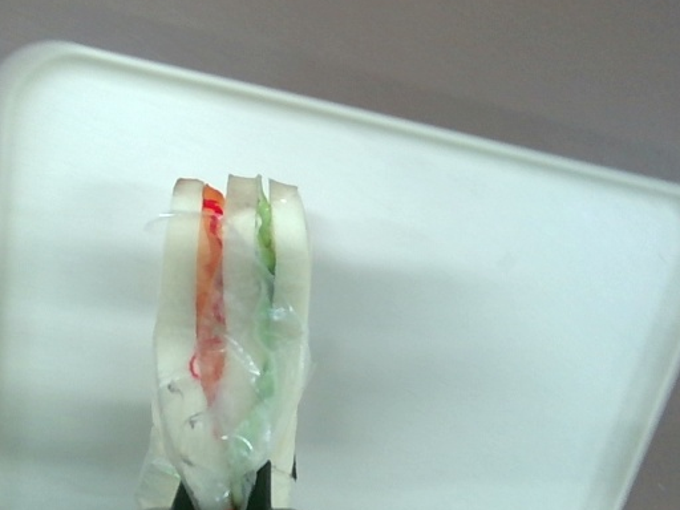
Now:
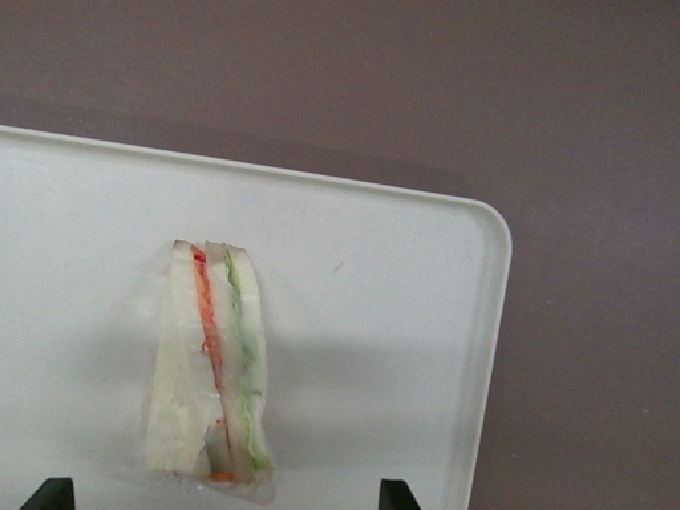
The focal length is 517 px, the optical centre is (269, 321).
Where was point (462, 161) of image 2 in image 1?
[676, 134]
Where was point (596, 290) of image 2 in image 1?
out of view
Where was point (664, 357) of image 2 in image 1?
out of view
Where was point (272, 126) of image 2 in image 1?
[449, 75]
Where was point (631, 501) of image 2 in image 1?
out of view
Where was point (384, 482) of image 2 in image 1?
on the gripper
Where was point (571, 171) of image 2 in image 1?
out of view
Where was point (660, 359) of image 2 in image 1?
out of view
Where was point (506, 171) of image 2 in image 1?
out of view
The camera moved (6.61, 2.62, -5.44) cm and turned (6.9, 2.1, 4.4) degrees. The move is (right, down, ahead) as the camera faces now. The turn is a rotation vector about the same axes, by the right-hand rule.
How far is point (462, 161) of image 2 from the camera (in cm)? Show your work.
In image 1: (676, 134)
Lens distortion: small
With the camera's turn undone = (676, 134) rotated by (-6.9, -2.1, -4.4) degrees = (620, 178)
Shift in x = 620 - 462 = 158 px
Pixels from centre = 620 - 269 = 351 px
Depth = (focal length * move right - pixels from centre * move ahead) / shift = (517 * 6.61 - 351 * (-5.44)) / 158 = (3417.37 - (-1909.44)) / 158 = 5326.81 / 158 = 33.7 cm
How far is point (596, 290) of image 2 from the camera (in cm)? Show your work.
In image 1: out of view, so can't triangulate
Depth by eye ≈ 36.3 cm
